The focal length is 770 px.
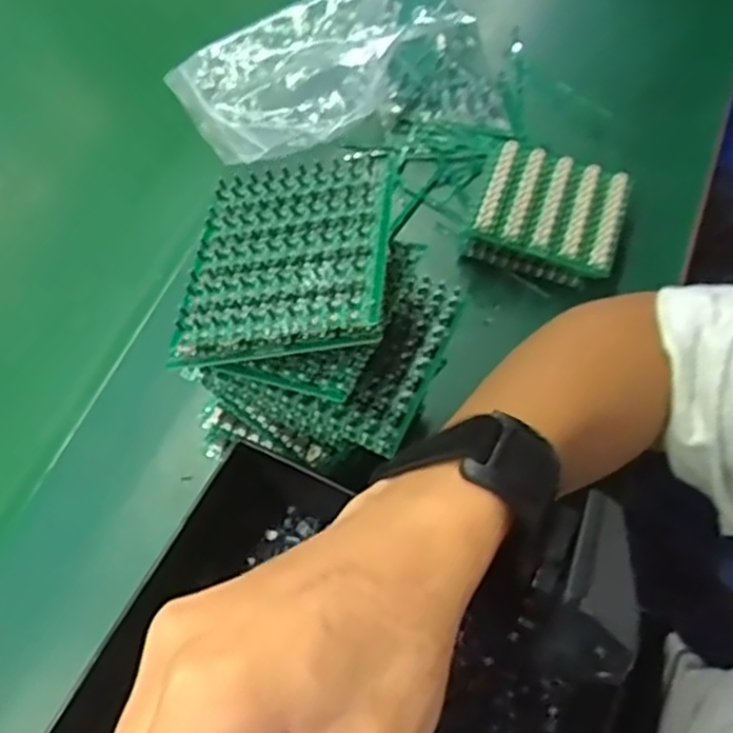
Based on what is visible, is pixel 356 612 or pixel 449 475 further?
pixel 449 475

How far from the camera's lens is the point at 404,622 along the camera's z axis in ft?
0.682

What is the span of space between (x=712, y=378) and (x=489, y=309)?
167 millimetres

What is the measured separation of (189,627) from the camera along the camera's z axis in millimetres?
198

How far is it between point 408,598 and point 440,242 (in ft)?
1.063

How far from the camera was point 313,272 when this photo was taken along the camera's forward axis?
288 millimetres

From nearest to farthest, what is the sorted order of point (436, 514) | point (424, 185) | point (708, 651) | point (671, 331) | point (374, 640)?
point (374, 640)
point (436, 514)
point (671, 331)
point (424, 185)
point (708, 651)

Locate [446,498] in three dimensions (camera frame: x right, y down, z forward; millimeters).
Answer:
(25, 41, 237)

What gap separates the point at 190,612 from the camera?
0.669 feet

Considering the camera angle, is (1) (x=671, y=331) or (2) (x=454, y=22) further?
(2) (x=454, y=22)

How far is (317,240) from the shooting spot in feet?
0.979

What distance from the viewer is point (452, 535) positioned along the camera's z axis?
0.752 ft

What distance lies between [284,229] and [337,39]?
0.307 meters

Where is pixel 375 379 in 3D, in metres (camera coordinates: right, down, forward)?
(0.004, 0.006, 0.327)

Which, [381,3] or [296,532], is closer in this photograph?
[296,532]

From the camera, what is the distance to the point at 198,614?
0.661 ft

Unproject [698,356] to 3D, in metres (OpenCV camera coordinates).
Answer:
(0.148, -0.004, 0.342)

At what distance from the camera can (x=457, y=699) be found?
32.8cm

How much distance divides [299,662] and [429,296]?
0.194 metres

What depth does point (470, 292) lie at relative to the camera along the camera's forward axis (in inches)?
18.95

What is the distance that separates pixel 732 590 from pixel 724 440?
1.393 feet

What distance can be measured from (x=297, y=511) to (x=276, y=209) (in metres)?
0.148

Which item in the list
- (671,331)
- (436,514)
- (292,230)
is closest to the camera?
(436,514)
